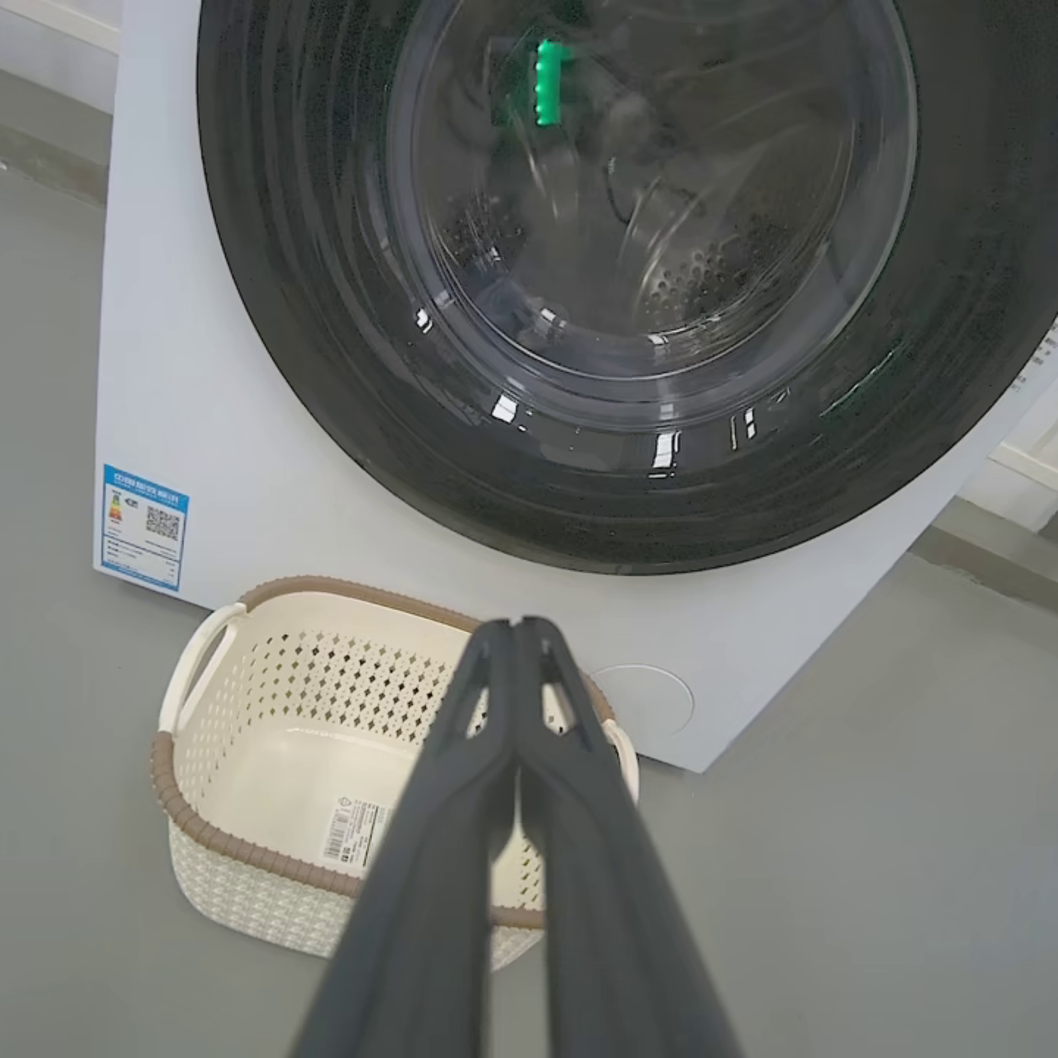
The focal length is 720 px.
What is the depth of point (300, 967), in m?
0.434
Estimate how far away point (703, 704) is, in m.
0.613
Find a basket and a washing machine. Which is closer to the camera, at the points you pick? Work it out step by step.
Basket: at (293, 729), depth ≈ 55.9 cm
Washing machine: at (606, 288), depth ≈ 46.2 cm
Comparison: 46.2 < 55.9
Closer: washing machine
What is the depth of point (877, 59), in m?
0.353
